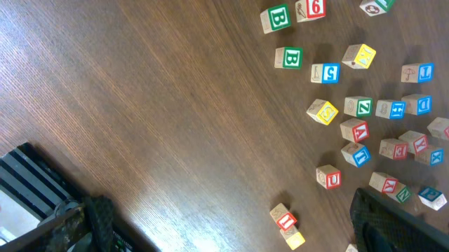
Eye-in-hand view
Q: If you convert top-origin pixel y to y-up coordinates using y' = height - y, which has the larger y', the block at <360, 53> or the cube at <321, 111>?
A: the block
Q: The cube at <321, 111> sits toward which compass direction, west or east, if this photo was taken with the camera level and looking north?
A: east
